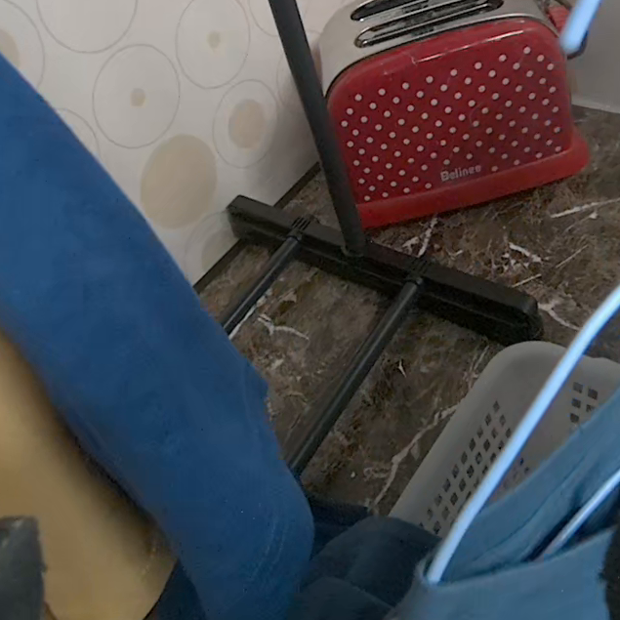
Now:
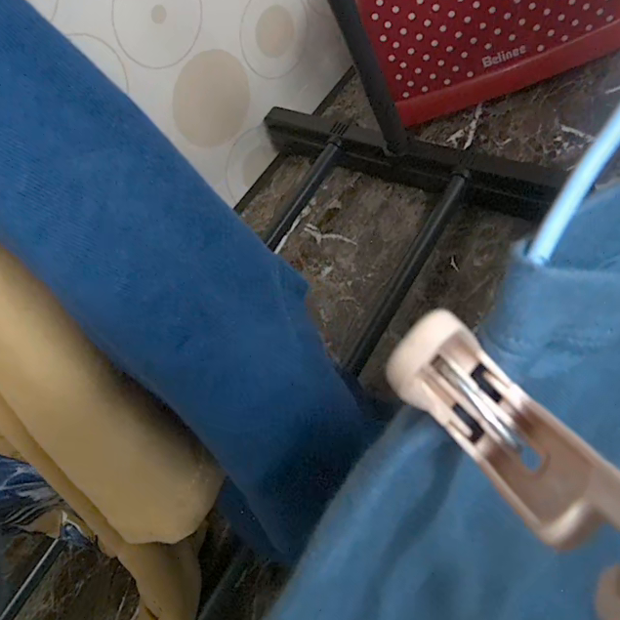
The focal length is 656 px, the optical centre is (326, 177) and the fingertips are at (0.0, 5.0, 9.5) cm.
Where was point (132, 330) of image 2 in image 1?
[121, 422]
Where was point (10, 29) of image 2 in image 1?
[51, 147]
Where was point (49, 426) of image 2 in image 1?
[11, 507]
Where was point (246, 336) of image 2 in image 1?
[216, 433]
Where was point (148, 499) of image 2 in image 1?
[96, 588]
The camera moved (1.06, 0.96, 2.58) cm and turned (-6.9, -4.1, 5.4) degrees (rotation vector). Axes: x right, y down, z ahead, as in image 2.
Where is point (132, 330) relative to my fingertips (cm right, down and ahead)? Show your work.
Match in image 1: (121, 422)
Lens distortion: small
Corrected for the turn = (121, 422) rotated by (6.9, 4.1, -5.4) degrees = (197, 347)
Shift in x = 197 - 132 = 65 px
Pixels from centre = 197 - 326 = -129 px
Depth = (focal length * move right - pixels from centre * move ahead) / shift = (656 * 1.06 - (-129) * 2.58) / 65 = (695.36 - (-332.82)) / 65 = 1028.18 / 65 = 15.8 cm
Right of the camera ≈ -4.7 cm
Down from the camera ≈ 3.5 cm
Offset = (right, down, depth) - fingertips = (-4.7, 3.5, 15.8) - (0.0, 5.0, 9.5) = (-4.7, -1.5, 6.3) cm
Between the fingers? no
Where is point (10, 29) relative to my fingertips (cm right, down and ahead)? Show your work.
Match in image 1: (51, 147)
Lens distortion: small
Corrected for the turn = (51, 147) rotated by (6.9, 4.1, -5.4) degrees = (97, 93)
Shift in x = 97 - 10 = 87 px
Pixels from centre = 97 - 326 = -229 px
Depth = (focal length * move right - pixels from centre * move ahead) / shift = (656 * 1.06 - (-229) * 2.58) / 87 = (695.36 - (-590.82)) / 87 = 1286.18 / 87 = 14.8 cm
Right of the camera ≈ -7.1 cm
Down from the camera ≈ -3.1 cm
Offset = (right, down, depth) - fingertips = (-7.1, -3.1, 14.8) - (0.0, 5.0, 9.5) = (-7.1, -8.1, 5.3) cm
Between the fingers? no
